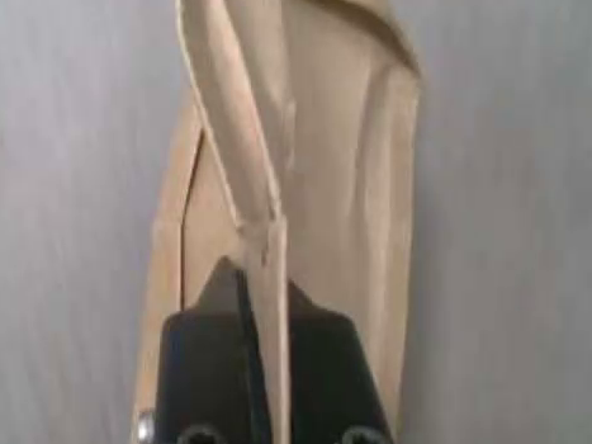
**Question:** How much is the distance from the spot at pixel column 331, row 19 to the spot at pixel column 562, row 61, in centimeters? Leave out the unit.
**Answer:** 8.8

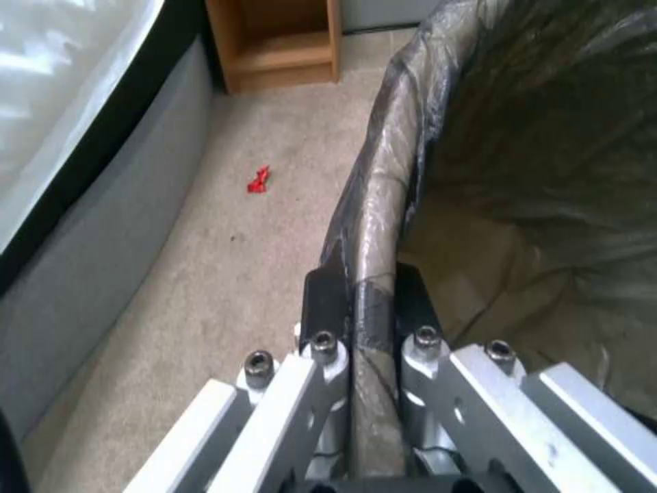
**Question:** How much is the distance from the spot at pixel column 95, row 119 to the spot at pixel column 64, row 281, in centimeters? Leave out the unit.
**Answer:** 20.4

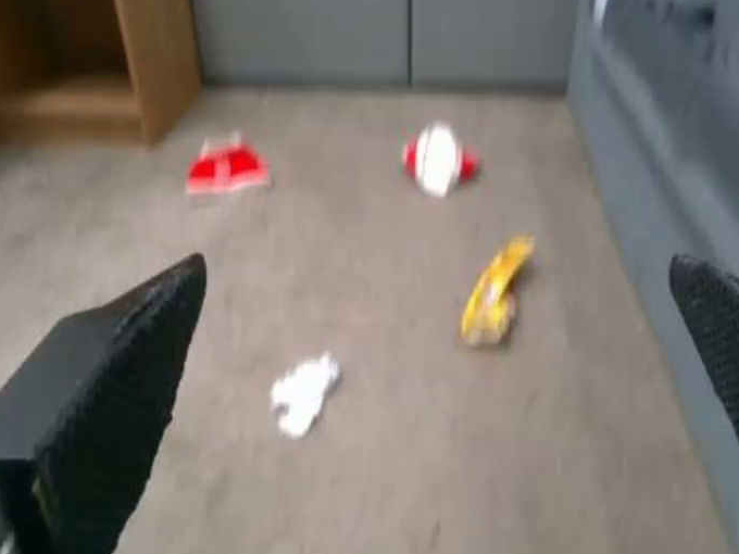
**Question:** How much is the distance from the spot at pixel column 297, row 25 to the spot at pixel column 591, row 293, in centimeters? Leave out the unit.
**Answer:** 92.1

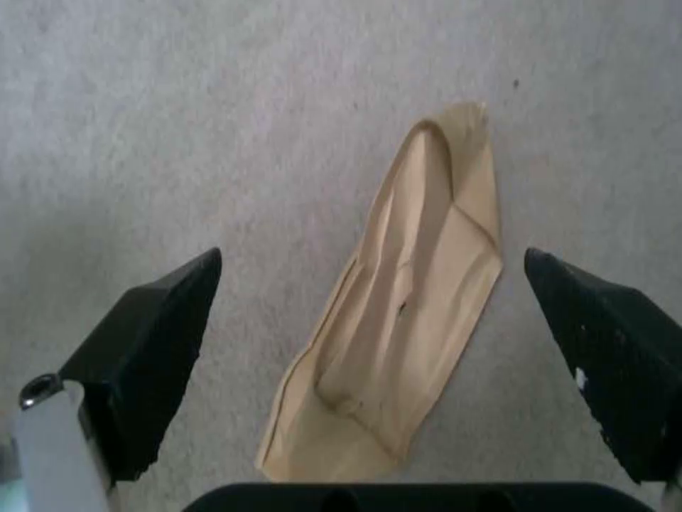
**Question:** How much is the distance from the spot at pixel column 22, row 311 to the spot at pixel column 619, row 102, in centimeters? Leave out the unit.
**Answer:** 40.9

